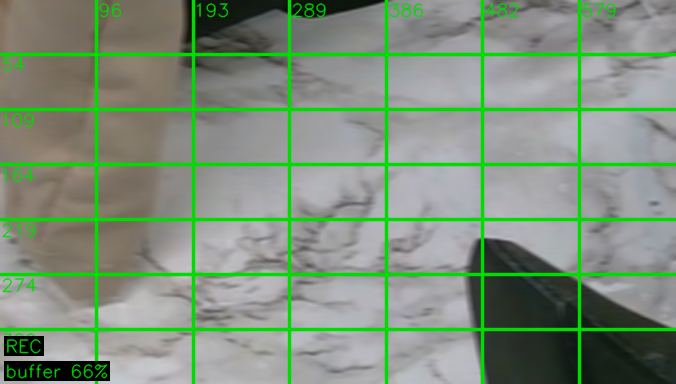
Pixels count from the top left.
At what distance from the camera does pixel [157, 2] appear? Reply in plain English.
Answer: Depth: 20.4 cm.
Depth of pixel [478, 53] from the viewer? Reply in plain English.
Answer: The camera is 36.5 cm from pixel [478, 53].
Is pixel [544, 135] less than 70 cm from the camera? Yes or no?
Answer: yes
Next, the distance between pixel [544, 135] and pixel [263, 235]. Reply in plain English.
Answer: About 12.9 cm, straight-line.
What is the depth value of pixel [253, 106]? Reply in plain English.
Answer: It's roughly 34.7 cm from the lens.
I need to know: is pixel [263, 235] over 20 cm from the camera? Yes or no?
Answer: yes
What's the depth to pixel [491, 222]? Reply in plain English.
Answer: Maybe 34.8 cm.
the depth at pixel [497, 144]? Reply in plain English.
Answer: 35.6 cm or so.
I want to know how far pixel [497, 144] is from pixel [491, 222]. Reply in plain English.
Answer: Approximately 3.4 cm.
